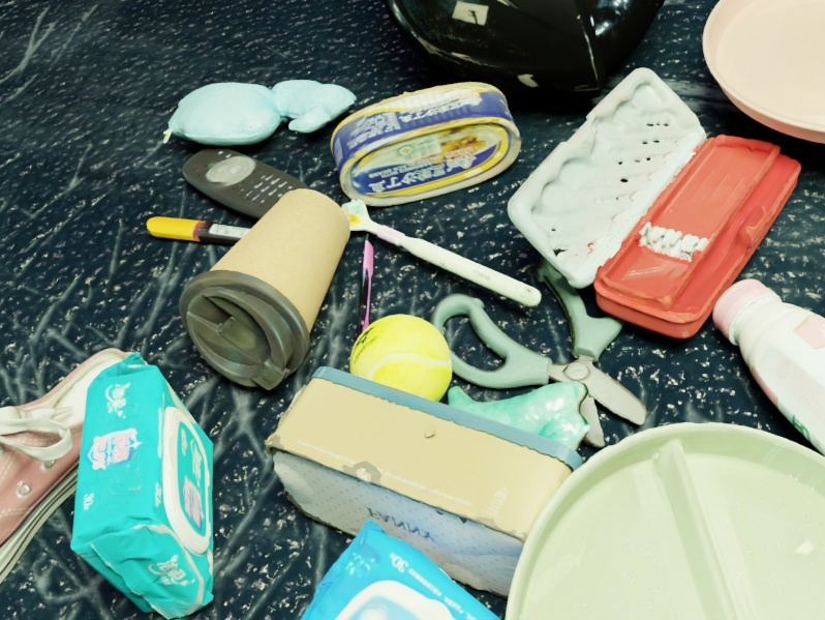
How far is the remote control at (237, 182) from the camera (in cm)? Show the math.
Edge pixels: (182, 167), (306, 187)
True size across the view: about 10.5 cm
Size in pixels = sqrt((306 - 182)^2 + (187 - 167)^2) = 126 px
Focal length: about 950 px
Distance = focal length * true size / size in pixels = 950 * 10.5 / 126 = 79.2 cm
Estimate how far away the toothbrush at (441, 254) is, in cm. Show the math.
Edge pixels: (342, 208), (536, 305)
True size across the view: about 15.7 cm
Size in pixels = sqrt((536 - 342)^2 + (305 - 208)^2) = 217 px
Distance = focal length * true size / size in pixels = 950 * 15.7 / 217 = 68.7 cm
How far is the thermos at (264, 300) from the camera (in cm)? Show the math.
Edge pixels: (202, 358), (348, 222)
True size across the view: about 14.1 cm
Size in pixels = sqrt((348 - 202)^2 + (358 - 222)^2) = 200 px
Distance = focal length * true size / size in pixels = 950 * 14.1 / 200 = 67.0 cm
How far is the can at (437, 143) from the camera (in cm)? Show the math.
Edge pixels: (336, 169), (515, 122)
True size across the view: about 14.7 cm
Size in pixels = sqrt((515 - 336)^2 + (169 - 122)^2) = 185 px
Distance = focal length * true size / size in pixels = 950 * 14.7 / 185 = 75.5 cm
